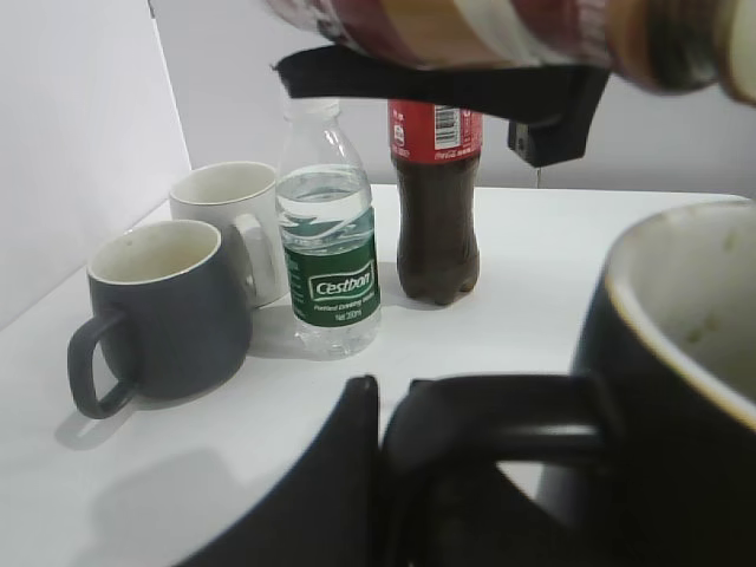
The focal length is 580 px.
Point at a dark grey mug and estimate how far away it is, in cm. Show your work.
Position in the image: (160, 312)
Endpoints: (73, 334), (244, 292)
Span in the image = √((244 - 73)² + (334 - 292)²) = 176 px
Actual span ≈ 10.0 cm
Distance from the camera = focal length × actual span / span in the image = 580 × 10.0 / 176 = 33.0 cm
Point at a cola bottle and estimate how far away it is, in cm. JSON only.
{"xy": [436, 201], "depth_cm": 39.3}
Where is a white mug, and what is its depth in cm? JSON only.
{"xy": [230, 217], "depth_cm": 40.6}
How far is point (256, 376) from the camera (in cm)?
37.5
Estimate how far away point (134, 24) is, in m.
0.59
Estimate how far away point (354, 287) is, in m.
0.36
